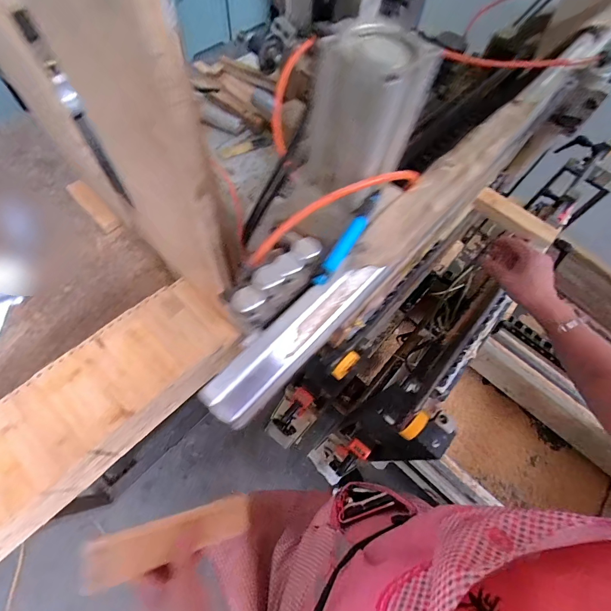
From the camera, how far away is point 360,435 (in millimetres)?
849

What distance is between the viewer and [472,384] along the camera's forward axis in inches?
57.25

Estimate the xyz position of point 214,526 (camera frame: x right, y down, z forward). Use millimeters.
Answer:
(-109, 266, 397)

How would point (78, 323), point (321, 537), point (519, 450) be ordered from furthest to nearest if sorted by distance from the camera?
point (519, 450)
point (78, 323)
point (321, 537)

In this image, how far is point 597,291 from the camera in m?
1.51

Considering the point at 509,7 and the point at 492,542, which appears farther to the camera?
the point at 509,7

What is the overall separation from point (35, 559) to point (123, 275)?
98.3cm

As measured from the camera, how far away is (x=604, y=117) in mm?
805

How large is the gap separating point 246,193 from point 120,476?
104.0 centimetres

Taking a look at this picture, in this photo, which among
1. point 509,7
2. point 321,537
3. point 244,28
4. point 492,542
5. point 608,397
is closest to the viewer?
point 492,542

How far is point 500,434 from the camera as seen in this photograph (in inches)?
55.30

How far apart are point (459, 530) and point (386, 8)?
28.20 inches

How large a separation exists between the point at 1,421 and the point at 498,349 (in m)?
1.45

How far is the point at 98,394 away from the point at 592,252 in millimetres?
1785

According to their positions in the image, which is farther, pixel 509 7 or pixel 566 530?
pixel 509 7

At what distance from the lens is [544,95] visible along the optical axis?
0.49m

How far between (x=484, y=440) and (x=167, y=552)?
1.40 metres

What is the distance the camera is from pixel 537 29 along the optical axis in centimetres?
81.4

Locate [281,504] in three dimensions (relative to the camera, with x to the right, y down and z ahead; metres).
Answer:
(-0.052, 0.424, 0.700)

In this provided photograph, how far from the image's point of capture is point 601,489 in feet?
4.20

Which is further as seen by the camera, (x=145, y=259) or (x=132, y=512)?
(x=132, y=512)

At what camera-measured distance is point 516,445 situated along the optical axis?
1388 millimetres

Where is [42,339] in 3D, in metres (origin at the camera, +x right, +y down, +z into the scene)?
(-0.613, 0.079, 0.767)
